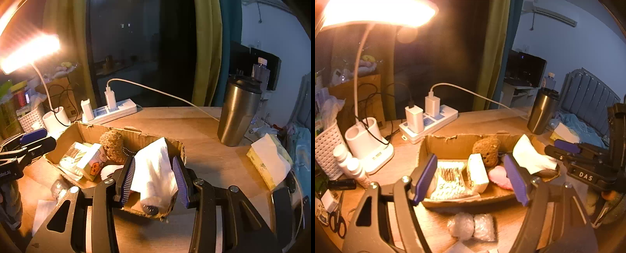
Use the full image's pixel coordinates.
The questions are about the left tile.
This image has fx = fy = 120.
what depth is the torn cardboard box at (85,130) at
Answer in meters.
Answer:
0.259 m
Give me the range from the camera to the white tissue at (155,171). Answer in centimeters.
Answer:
15.3 cm
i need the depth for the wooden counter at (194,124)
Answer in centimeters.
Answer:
33.9 cm
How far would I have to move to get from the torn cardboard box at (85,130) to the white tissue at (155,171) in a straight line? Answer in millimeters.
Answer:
206 mm
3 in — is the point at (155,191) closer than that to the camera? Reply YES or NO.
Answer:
NO
